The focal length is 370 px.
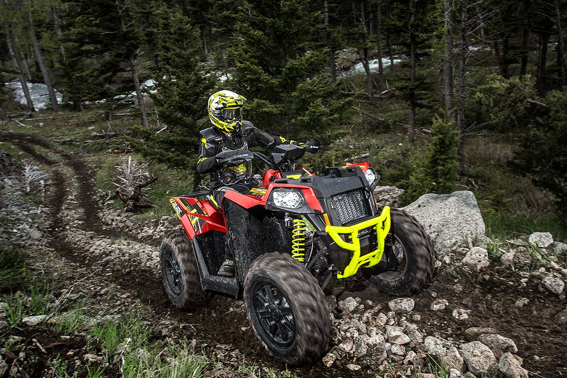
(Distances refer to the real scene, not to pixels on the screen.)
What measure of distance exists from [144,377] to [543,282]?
4.01m

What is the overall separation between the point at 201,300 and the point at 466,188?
32.4 feet

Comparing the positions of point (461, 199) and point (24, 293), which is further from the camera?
point (461, 199)

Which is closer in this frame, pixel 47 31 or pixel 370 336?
pixel 370 336

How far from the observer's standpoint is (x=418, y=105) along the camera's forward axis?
19864 millimetres

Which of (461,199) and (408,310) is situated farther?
(461,199)

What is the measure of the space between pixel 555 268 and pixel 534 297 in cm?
50

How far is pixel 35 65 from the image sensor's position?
144ft

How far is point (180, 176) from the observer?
14.3 metres

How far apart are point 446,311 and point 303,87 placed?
7819mm

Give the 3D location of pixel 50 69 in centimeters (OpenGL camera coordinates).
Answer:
(-2829, 1456, -4492)

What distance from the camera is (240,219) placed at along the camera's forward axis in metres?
4.33

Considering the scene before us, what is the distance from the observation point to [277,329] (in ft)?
12.0

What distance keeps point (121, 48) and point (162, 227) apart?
1651 centimetres

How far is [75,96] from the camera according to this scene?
103 ft

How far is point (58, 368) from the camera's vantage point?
3.31 m

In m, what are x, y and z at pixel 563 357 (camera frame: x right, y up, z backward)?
(2.28, -1.37, -3.00)

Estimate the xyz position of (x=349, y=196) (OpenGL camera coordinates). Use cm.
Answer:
(70, -8, -386)

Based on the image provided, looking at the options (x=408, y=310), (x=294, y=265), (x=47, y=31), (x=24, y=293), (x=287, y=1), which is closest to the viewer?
(x=294, y=265)

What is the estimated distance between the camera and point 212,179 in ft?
17.7

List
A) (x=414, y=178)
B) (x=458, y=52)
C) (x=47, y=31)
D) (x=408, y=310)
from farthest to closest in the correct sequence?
(x=47, y=31)
(x=458, y=52)
(x=414, y=178)
(x=408, y=310)

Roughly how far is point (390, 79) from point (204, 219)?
2677 cm

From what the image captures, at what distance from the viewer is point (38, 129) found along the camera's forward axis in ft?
90.8
